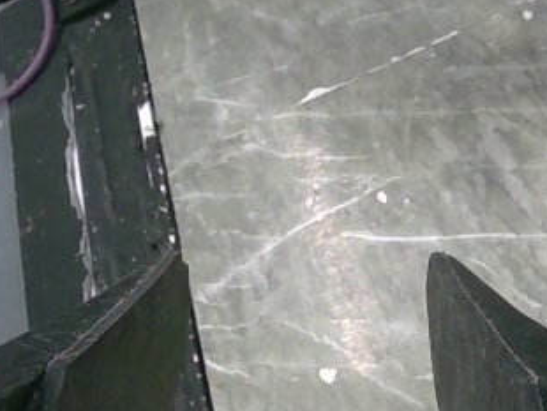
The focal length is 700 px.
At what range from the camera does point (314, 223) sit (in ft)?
1.38

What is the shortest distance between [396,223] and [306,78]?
0.12 meters

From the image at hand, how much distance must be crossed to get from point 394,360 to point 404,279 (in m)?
0.04

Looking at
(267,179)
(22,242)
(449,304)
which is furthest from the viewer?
(22,242)

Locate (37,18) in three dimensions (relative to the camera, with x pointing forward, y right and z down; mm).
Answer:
(575, -190, -152)

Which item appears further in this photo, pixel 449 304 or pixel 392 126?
pixel 392 126

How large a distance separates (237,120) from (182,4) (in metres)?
0.12

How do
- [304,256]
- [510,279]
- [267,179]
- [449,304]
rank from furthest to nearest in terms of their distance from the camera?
[267,179], [304,256], [510,279], [449,304]

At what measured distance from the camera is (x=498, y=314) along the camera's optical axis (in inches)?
4.13

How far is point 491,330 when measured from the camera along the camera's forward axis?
97mm

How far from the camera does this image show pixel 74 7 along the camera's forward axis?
55.4 centimetres

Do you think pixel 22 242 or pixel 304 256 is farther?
pixel 22 242

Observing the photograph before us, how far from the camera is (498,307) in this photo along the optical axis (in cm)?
10.8

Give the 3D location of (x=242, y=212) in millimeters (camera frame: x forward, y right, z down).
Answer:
(444, -19, 4)

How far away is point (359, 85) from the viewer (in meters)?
0.44

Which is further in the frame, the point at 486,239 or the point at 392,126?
the point at 392,126

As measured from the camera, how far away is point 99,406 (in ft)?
0.33

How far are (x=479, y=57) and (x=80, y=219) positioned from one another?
0.939 ft

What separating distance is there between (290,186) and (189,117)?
0.10m

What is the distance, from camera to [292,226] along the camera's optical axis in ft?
1.40

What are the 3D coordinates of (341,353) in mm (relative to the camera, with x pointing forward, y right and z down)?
(388, 38, 82)

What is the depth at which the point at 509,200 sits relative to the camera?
1.234 feet

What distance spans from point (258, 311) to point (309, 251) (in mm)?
47
